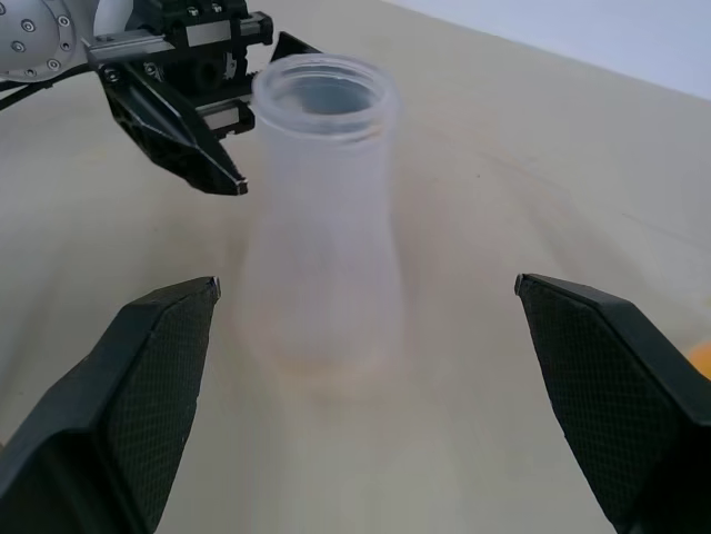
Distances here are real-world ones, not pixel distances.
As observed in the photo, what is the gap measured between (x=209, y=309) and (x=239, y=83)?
0.151 meters

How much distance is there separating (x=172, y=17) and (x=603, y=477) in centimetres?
20.4

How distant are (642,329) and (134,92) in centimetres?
17.7

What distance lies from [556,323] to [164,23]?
0.180 meters

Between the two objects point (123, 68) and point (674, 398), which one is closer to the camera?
point (674, 398)

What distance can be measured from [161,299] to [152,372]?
0.016m

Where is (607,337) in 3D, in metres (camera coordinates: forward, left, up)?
(0.069, -0.041, -0.011)

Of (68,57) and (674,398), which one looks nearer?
(674,398)

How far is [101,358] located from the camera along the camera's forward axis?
63 mm

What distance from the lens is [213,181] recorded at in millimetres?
164

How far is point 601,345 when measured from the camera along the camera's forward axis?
7.0 cm

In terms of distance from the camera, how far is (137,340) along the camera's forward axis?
6.5 centimetres

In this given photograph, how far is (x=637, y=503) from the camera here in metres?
0.063

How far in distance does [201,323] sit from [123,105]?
0.392 feet

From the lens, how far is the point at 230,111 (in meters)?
0.213

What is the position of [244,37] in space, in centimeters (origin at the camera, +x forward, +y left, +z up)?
(20.2, 4.8, 10.6)

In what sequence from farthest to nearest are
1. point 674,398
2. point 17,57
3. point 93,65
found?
point 17,57 > point 93,65 > point 674,398

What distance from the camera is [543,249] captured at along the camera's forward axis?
320 millimetres

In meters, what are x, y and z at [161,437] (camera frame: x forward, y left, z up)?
(0.069, 0.030, -0.027)

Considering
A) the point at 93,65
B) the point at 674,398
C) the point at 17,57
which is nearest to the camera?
the point at 674,398

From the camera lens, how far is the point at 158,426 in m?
0.068

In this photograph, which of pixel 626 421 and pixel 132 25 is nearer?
pixel 626 421

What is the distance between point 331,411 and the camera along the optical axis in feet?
0.693
